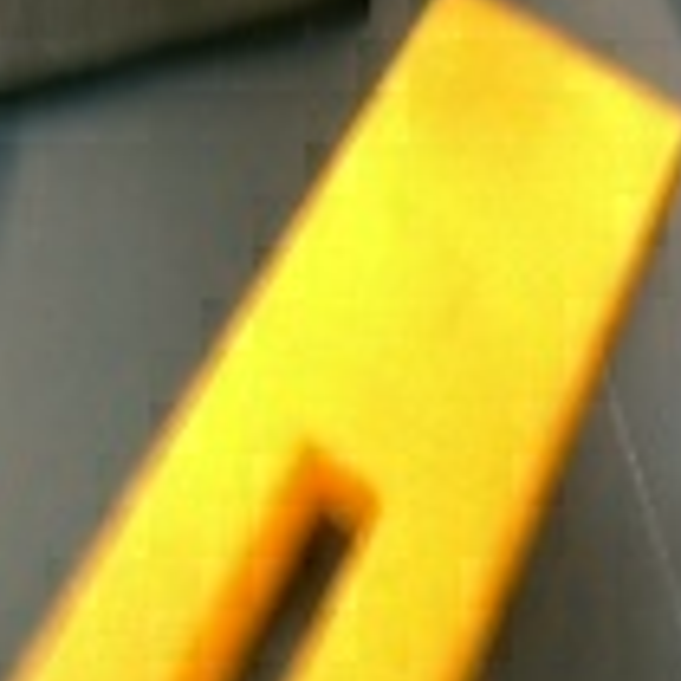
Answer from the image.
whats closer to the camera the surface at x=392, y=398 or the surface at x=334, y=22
surface at x=392, y=398
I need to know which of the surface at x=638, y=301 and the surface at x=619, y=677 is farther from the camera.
surface at x=638, y=301
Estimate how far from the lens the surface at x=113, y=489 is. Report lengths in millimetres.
179
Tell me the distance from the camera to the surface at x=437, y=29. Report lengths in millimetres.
186
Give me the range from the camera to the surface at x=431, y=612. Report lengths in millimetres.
146
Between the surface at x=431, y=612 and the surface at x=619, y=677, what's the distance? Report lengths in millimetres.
36
